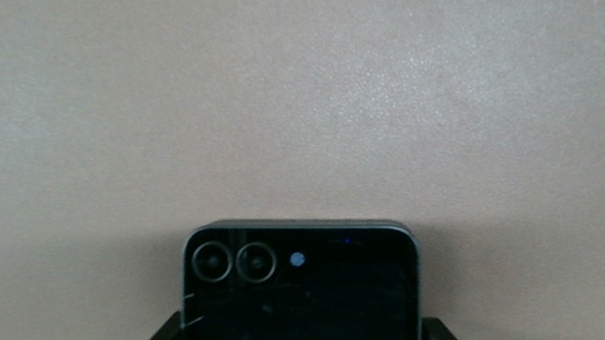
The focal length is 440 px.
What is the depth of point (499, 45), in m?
0.142
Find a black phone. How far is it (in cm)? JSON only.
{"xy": [301, 321], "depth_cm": 13.0}
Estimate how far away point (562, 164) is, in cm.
14.0
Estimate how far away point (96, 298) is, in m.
0.148
